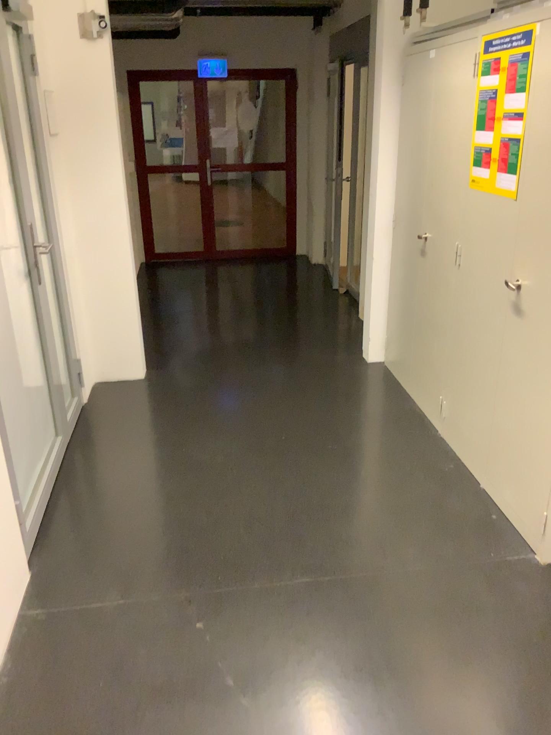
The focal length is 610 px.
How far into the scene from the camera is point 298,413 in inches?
136

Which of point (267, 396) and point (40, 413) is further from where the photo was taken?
point (267, 396)

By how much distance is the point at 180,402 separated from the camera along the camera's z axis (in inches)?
143

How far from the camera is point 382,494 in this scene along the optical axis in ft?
8.95

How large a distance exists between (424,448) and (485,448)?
0.43 m

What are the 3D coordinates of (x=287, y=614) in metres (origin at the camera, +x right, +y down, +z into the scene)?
(0.04, 0.87, 2.08)

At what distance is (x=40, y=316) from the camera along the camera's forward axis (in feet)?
9.59

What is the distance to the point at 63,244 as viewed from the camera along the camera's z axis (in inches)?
131

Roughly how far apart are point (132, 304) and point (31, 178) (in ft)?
4.08

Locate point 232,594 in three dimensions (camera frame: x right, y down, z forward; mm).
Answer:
(-148, 833, 2168)

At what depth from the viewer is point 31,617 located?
208cm

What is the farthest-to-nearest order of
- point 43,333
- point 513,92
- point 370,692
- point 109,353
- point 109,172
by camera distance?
point 109,353, point 109,172, point 43,333, point 513,92, point 370,692

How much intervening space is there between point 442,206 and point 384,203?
0.70 m

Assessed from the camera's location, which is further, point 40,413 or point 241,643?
point 40,413

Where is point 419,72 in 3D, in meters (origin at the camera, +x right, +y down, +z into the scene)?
(0.75, -1.50, 3.18)

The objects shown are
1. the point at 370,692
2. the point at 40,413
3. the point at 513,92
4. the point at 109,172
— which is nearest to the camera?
the point at 370,692

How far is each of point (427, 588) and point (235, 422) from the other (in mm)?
1508

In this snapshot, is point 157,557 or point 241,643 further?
point 157,557

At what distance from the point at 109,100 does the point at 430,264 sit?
1968 mm

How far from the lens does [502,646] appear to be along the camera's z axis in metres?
1.94

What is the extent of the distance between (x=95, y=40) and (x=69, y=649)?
2913 millimetres

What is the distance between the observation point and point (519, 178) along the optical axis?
87.5 inches

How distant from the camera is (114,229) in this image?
366cm
